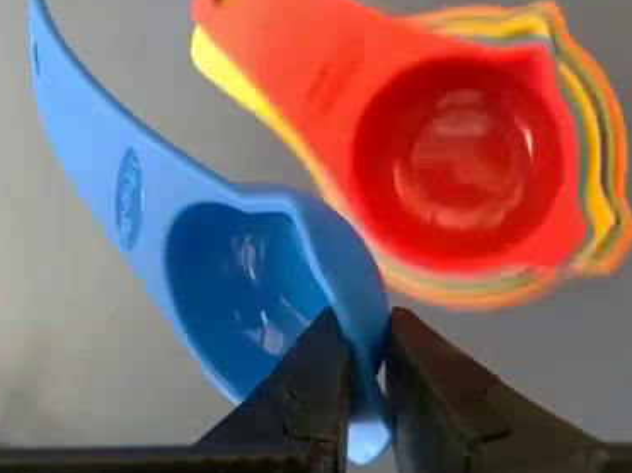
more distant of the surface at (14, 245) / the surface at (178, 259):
The surface at (14, 245).
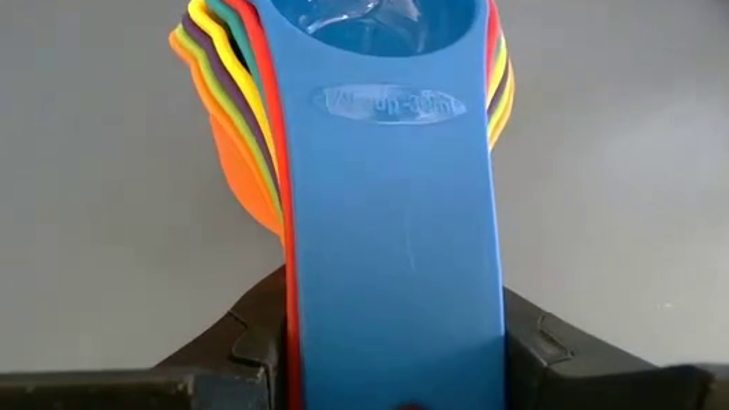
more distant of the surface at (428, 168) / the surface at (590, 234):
The surface at (590, 234).
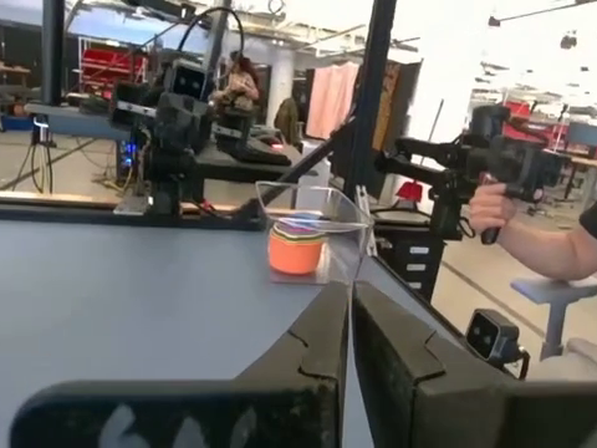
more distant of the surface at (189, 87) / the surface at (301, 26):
The surface at (301, 26).
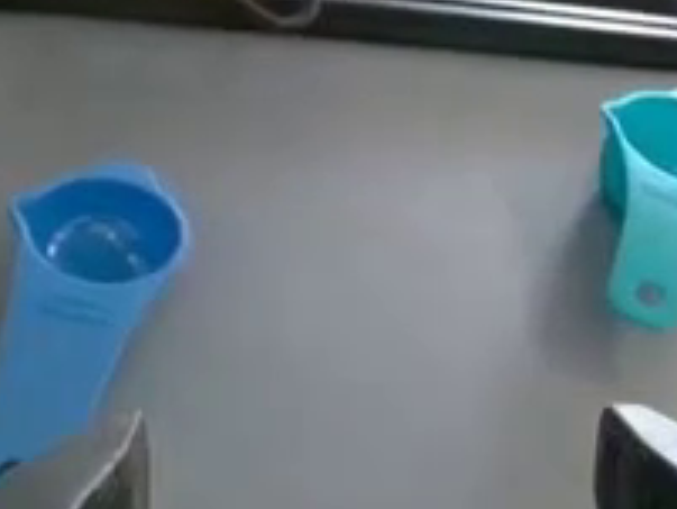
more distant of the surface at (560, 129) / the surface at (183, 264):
The surface at (560, 129).
